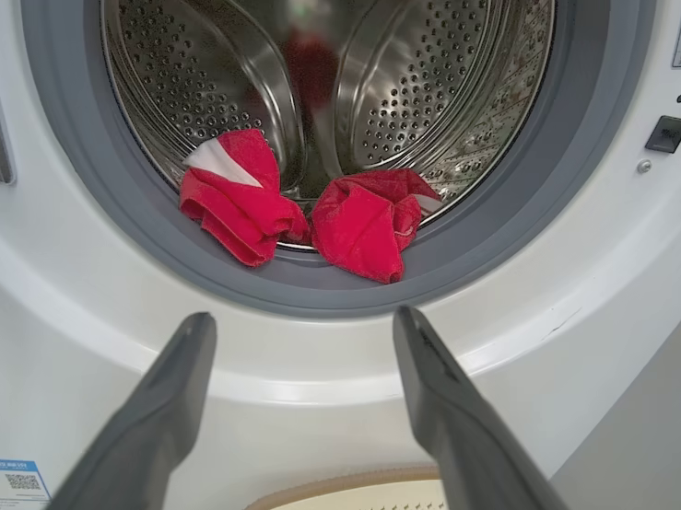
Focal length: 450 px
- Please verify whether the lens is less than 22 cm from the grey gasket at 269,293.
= no
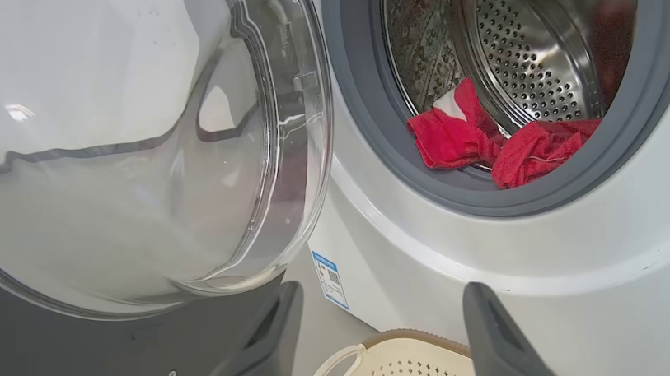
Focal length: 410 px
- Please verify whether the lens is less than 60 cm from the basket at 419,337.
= yes
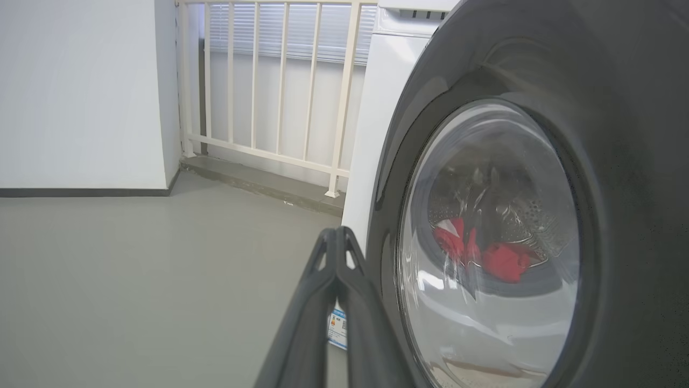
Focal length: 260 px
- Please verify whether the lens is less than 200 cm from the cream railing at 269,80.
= yes
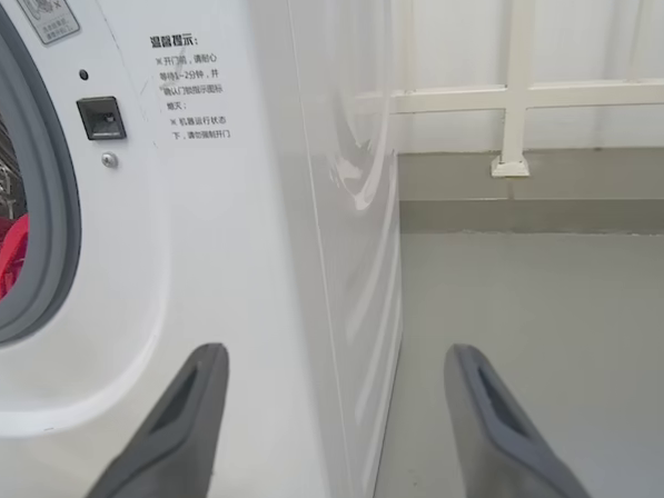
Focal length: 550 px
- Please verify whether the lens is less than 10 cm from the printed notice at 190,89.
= no
